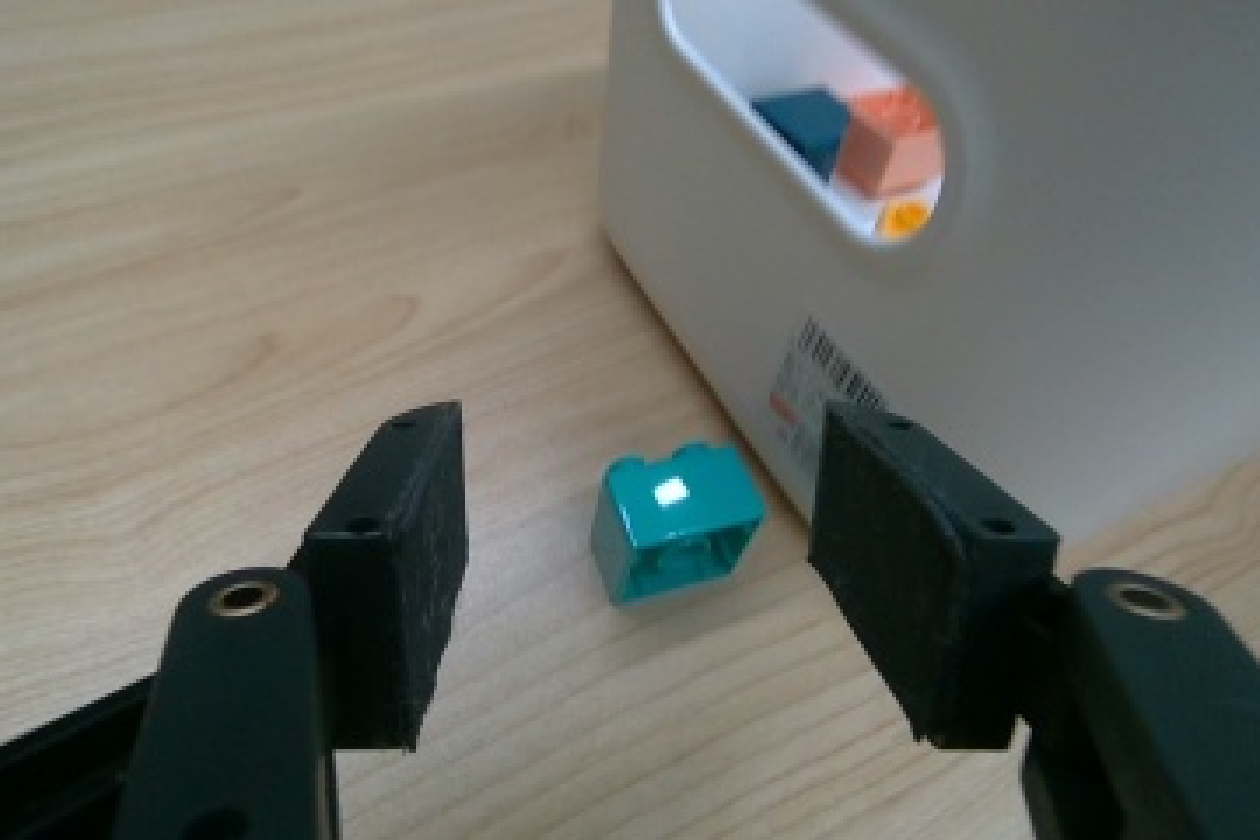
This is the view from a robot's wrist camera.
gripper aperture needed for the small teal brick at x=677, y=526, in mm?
About 40 mm
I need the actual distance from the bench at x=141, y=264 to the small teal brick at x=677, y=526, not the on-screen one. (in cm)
About 18.3 cm
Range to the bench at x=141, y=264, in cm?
About 23.1 cm
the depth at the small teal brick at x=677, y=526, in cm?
About 16.0 cm
